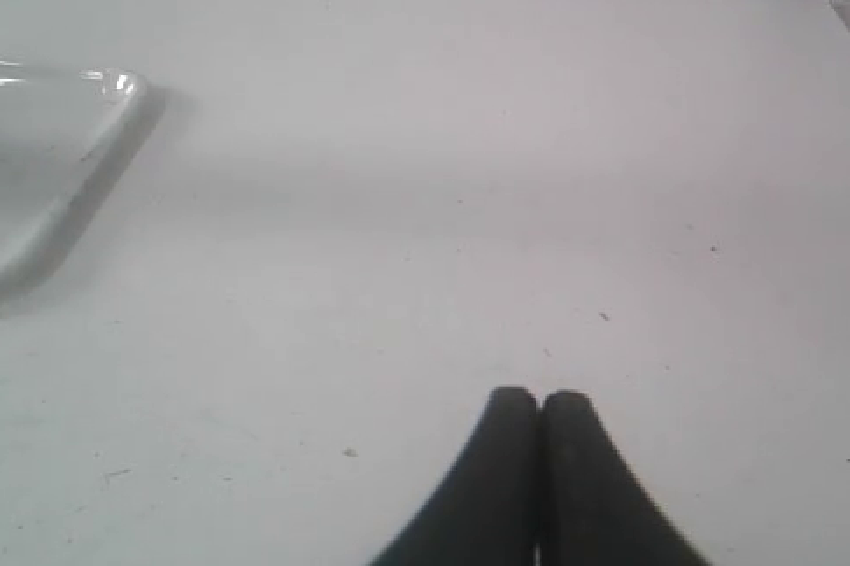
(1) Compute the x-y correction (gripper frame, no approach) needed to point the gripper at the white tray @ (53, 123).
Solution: 24.7 centimeters left and 3.6 centimeters down
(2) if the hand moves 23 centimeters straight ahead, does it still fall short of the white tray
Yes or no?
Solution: Yes
